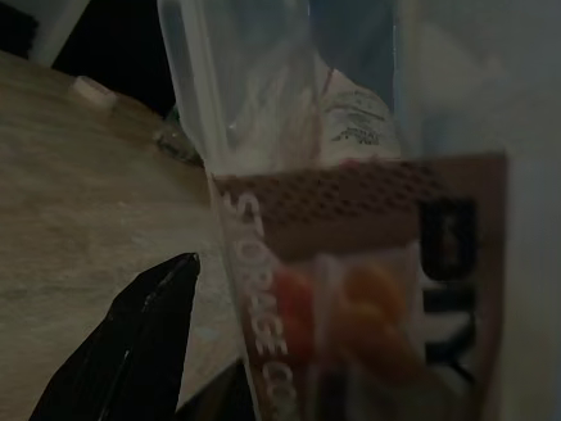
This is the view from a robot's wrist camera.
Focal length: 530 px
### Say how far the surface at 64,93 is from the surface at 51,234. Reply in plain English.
Estimated: 0.524 metres.

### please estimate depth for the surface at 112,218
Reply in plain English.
Approximately 0.528 metres.

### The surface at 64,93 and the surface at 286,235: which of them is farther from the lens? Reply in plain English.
I'd go with the surface at 64,93.

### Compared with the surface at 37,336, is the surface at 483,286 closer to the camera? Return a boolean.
True

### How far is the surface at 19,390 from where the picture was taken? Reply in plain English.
0.260 metres or so.

